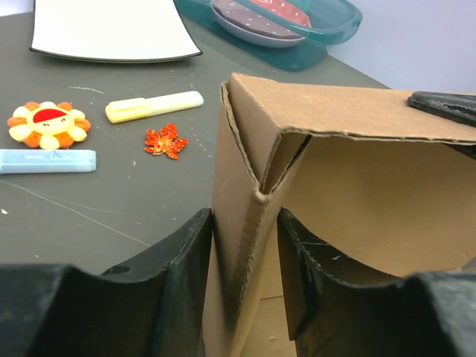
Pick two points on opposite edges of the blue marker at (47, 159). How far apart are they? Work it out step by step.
Physical size ≈ 2.0 cm
Edges: (47, 150), (47, 172)
Size in the image = 172 − 150 = 22 px
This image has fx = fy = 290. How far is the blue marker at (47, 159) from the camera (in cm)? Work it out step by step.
Distance from the camera = focal length × physical size ÷ size in the image = 290 × 2.0 ÷ 22 = 26.4 cm
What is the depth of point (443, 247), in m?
0.209
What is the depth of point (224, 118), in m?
0.107
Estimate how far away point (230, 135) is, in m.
0.097
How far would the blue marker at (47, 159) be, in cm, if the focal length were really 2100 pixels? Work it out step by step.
Distance from the camera = focal length × physical size ÷ size in the image = 2100 × 2.0 ÷ 22 = 190.9 cm
